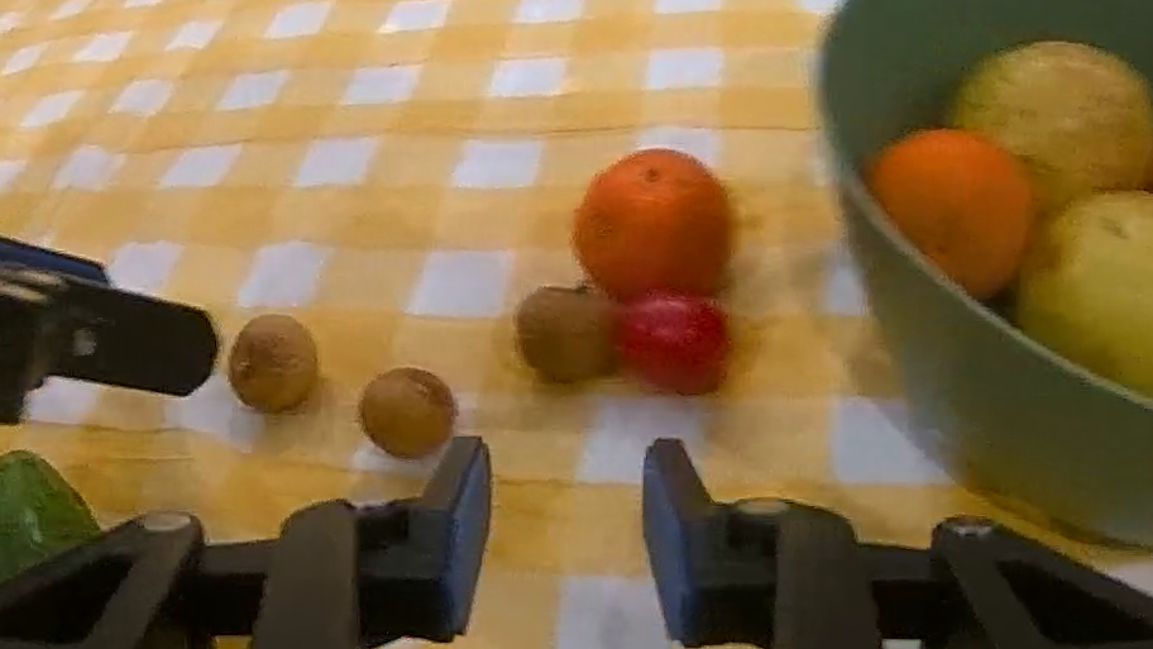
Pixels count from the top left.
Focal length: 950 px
Suppose the photo is turned upside down. Does the green fruit at pixel column 1134, row 289 end up nearer the bottom than the brown fruit at pixel column 403, row 409?
Yes

Suppose the picture is rotated 270 degrees clockwise. Is the green bowl at pixel column 986, row 397 then in the top or bottom half?
Top

If the photo is rotated 180 degrees, on which side of the red fruit at pixel column 670, row 334 does the brown fruit at pixel column 403, row 409 appear, left or right?
Right

Panning a tight window horizontally from the brown fruit at pixel column 403, row 409 toward the green fruit at pixel column 1134, row 289: is that a pan to the right or left?
Right

From the viewpoint of someone facing the lens, which side is the red fruit at pixel column 670, row 334 on when compared to the green fruit at pixel column 1134, row 289, right or left?
Right

